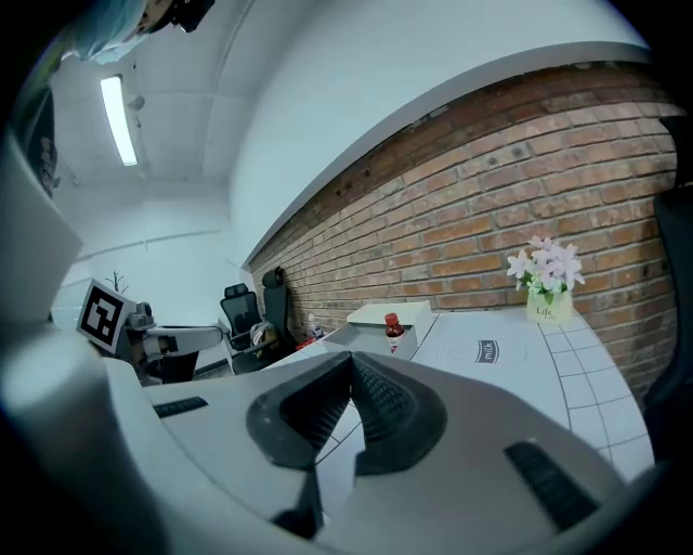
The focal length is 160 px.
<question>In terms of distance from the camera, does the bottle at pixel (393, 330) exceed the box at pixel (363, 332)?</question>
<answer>Nope</answer>
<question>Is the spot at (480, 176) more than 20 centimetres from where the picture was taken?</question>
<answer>Yep</answer>
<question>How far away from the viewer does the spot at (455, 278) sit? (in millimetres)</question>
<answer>In this image, the depth of the spot at (455, 278) is roughly 498 millimetres.</answer>
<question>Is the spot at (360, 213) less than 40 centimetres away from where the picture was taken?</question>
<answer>Nope</answer>
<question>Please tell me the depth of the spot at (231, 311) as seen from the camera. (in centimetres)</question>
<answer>The camera is separated from the spot at (231, 311) by 198.4 centimetres.</answer>
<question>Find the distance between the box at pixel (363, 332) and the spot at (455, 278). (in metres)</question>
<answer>The box at pixel (363, 332) and the spot at (455, 278) are 0.364 metres apart.</answer>
